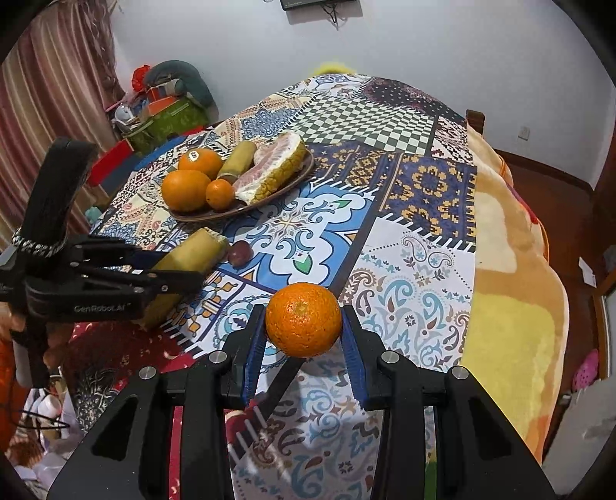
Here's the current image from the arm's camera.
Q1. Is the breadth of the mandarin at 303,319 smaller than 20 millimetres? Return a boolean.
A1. False

